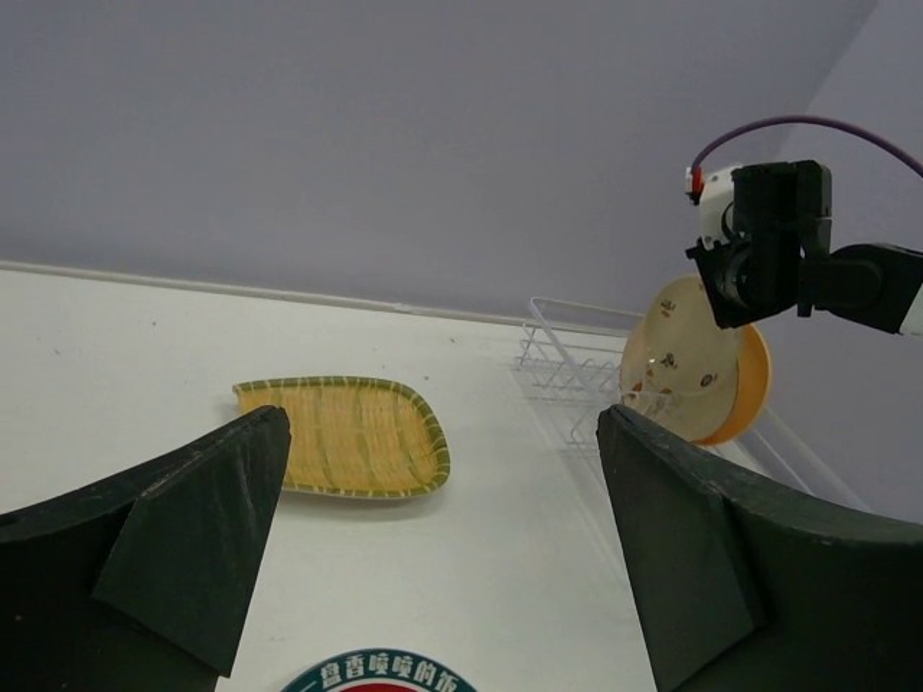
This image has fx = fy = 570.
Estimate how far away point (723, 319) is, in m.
0.562
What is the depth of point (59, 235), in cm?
65.0
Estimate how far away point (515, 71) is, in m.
0.708
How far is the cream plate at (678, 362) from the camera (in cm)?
77.8
